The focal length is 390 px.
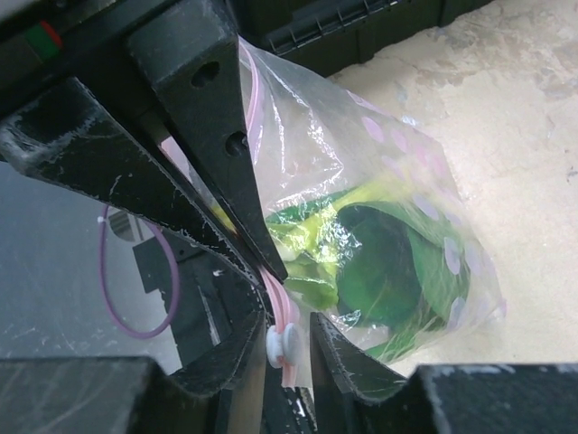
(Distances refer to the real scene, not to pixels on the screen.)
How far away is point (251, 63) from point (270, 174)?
0.210 feet

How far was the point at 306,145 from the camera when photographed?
221 mm

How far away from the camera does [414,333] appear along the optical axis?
0.741 feet

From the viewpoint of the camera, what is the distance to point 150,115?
0.368 feet

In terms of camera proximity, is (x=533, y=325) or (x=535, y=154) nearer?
(x=533, y=325)

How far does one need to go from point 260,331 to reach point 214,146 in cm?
6.3

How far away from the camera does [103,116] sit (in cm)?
7.9

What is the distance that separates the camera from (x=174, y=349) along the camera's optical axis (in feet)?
1.481

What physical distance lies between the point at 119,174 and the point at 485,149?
0.463m

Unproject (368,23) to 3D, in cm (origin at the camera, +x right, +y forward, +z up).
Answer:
(9.4, 45.9, 22.6)

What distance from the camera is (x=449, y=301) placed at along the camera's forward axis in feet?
0.820

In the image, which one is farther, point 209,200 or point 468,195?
point 468,195

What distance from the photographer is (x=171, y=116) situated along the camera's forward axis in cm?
9.3

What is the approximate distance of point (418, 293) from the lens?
0.733 ft

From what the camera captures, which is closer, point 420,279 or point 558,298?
point 420,279

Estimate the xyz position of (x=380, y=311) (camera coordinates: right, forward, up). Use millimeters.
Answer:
(49, 206, -50)

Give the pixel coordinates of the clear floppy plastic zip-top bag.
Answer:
(374,163)

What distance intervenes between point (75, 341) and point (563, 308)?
0.552 m
